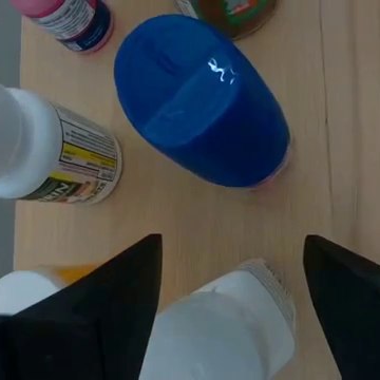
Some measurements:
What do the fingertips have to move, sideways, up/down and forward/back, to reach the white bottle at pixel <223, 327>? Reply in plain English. The white bottle at pixel <223, 327> is 0.6 cm left, 1.6 cm down and 1.6 cm back.
